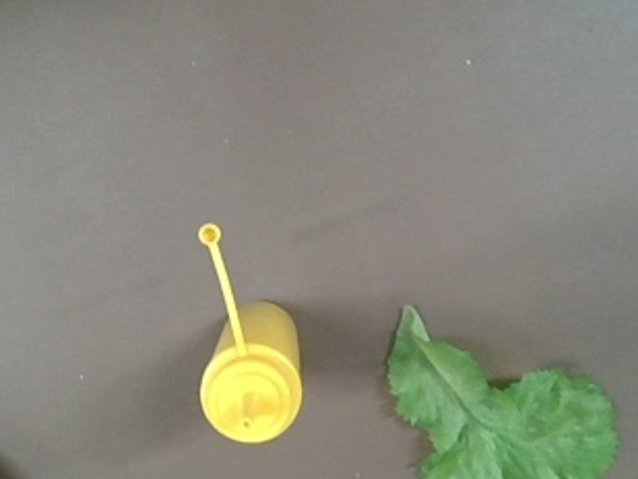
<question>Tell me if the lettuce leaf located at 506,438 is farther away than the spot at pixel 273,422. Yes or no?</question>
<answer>yes</answer>
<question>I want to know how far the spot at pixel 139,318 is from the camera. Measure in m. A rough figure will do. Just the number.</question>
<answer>0.51</answer>
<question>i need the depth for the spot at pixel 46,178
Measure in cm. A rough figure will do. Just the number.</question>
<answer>50</answer>
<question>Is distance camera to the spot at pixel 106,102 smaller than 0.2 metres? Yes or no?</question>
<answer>no</answer>
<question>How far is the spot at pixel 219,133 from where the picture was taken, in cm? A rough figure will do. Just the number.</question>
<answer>50</answer>
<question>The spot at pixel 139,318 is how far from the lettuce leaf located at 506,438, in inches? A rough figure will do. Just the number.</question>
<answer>10</answer>
